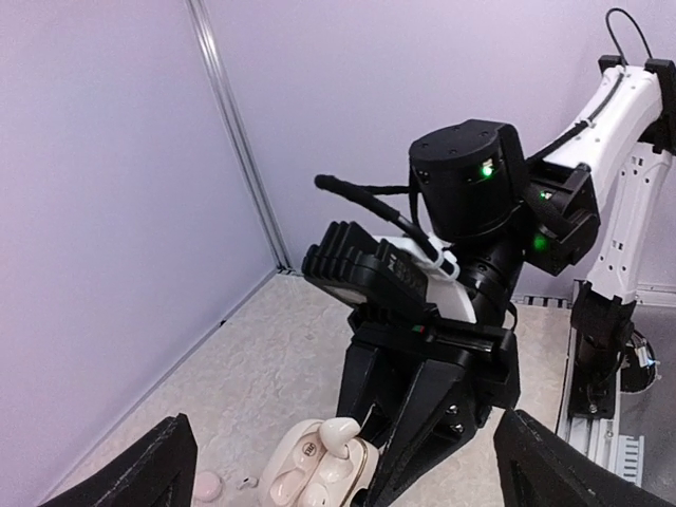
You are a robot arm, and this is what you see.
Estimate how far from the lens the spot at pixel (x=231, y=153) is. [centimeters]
86.4 centimeters.
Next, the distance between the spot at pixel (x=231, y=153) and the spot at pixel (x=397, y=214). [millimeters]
804 millimeters.
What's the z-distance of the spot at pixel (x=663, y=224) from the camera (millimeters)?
475 millimeters.
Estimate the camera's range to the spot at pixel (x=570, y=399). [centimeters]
42.5 centimeters.
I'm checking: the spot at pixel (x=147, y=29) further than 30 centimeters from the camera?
Yes.
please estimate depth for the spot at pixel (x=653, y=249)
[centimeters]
50.6 centimeters.
